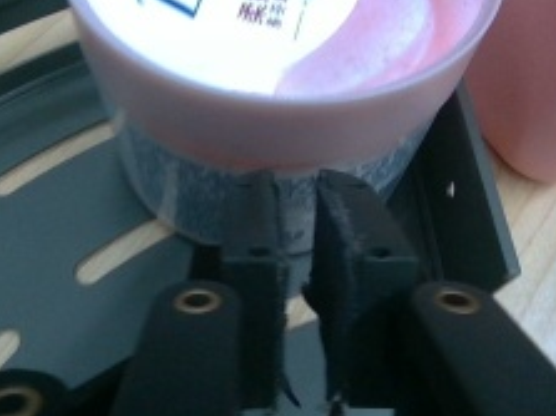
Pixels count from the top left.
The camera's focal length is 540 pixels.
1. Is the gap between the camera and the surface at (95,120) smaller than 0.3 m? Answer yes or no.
Yes.
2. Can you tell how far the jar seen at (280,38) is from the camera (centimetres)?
10.2 cm.
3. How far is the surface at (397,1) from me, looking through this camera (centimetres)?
11.0 cm.
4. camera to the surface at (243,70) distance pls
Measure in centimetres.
9.8 cm.
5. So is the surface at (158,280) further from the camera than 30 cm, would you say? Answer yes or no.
No.
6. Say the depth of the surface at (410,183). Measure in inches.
6.6 in.
